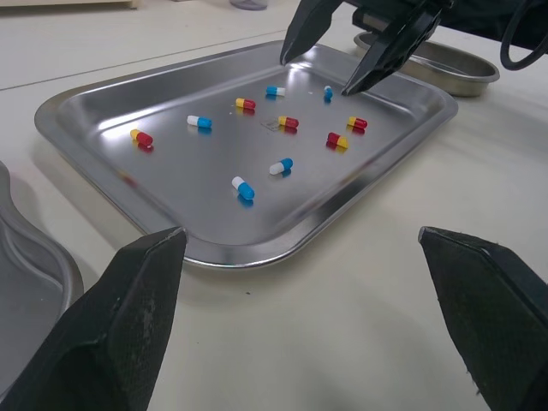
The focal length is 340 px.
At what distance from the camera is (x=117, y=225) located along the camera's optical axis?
0.170 metres

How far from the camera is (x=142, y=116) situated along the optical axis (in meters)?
0.261

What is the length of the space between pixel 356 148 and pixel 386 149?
2.4 cm

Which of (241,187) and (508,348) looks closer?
(508,348)

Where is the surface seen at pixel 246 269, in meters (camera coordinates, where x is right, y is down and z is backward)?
(-0.013, 0.026, -0.138)

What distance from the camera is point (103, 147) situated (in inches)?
8.71

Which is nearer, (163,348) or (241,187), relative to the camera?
(163,348)

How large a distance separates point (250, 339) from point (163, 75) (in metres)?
0.227

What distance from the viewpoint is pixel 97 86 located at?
23.7 cm

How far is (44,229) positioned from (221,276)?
89mm

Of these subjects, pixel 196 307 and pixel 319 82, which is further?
pixel 319 82

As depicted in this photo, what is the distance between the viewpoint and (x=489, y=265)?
0.235ft

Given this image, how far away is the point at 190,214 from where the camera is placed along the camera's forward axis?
7.34 inches

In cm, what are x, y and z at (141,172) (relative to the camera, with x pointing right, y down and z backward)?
(-8.5, -2.1, -20.9)

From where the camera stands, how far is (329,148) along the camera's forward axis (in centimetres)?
26.1

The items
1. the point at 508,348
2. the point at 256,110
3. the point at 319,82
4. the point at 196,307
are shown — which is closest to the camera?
the point at 508,348

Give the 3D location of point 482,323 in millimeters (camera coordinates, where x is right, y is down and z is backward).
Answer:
(45, 26, -73)

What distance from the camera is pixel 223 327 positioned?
0.454 feet

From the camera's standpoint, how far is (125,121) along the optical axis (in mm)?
252

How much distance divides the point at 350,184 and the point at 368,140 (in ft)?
0.335

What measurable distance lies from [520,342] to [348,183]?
132 mm

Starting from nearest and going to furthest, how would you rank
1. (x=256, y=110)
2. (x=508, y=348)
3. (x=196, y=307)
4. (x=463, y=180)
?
1. (x=508, y=348)
2. (x=196, y=307)
3. (x=463, y=180)
4. (x=256, y=110)
